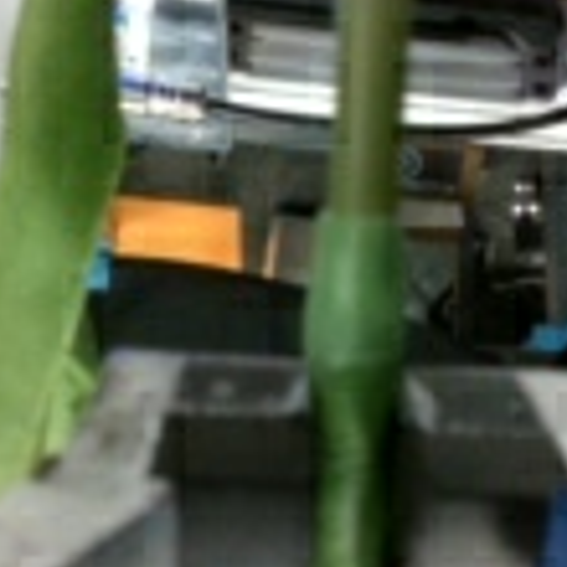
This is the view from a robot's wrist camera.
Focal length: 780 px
Need the farther of the spot at pixel (162, 157) and the spot at pixel (172, 74) from the camera.
=> spot at pixel (162, 157)
Depth of the spot at pixel (301, 512) from the viewer (mm)? No need to be exact.
=> 63
Is the spot at pixel (203, 85) or is the spot at pixel (126, 280) the farther one from the camera?
=> spot at pixel (126, 280)
depth of the spot at pixel (260, 456)
(Unit: mm) No need to be exact.
=> 61
Need depth of the spot at pixel (203, 121) from the camera. (Unit: mm) No need to be exact.
=> 588
Any idea how far the spot at pixel (260, 456) is from the spot at pixel (301, 512) (mm)? No need to be exact.
=> 6
